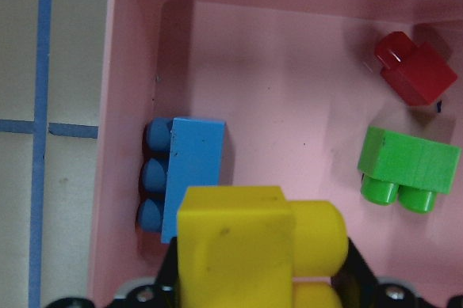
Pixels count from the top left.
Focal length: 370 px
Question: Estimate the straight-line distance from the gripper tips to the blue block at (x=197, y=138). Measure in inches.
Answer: 4.9 in

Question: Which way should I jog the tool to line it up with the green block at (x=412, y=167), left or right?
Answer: Right

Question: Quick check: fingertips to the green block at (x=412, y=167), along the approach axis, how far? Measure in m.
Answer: 0.120 m

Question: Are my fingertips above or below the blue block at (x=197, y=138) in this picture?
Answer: Below

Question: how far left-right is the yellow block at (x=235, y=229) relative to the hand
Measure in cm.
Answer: 1.2 cm left

